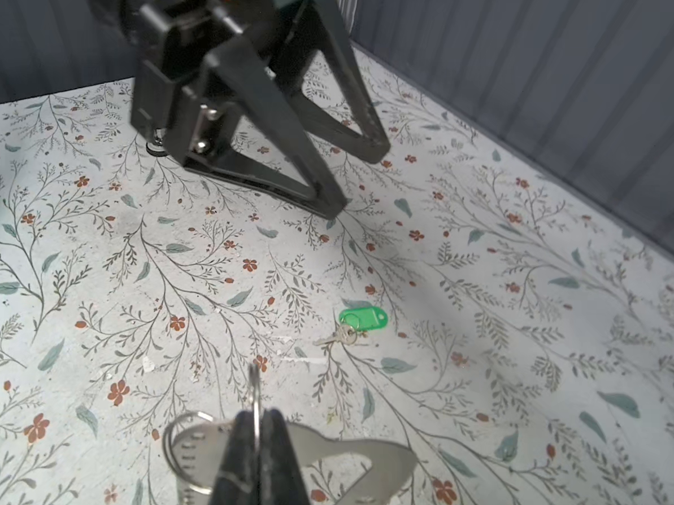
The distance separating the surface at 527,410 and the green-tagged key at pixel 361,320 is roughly 149 mm.
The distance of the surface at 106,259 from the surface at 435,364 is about 344 mm.
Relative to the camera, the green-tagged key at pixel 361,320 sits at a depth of 391 mm.
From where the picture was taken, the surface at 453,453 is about 338 mm away.
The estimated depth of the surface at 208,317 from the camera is 362 mm.
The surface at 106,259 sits 376 mm from the camera.
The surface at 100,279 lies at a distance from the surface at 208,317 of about 123 mm.
